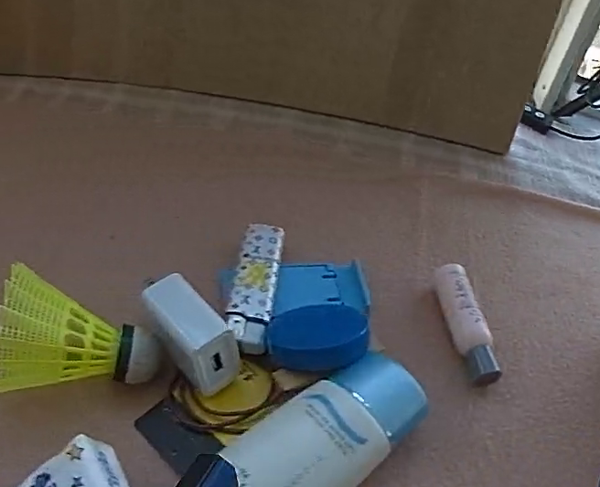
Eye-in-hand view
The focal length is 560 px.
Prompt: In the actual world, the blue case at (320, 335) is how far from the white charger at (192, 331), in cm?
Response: 6.1 centimetres

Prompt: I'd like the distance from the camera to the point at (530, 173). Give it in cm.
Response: 43.2 centimetres

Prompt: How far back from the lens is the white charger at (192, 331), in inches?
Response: 9.4 inches

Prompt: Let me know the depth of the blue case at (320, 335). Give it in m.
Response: 0.261 metres

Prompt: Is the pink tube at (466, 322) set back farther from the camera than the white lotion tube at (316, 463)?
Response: yes

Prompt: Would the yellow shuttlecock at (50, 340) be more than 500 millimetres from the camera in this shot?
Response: no

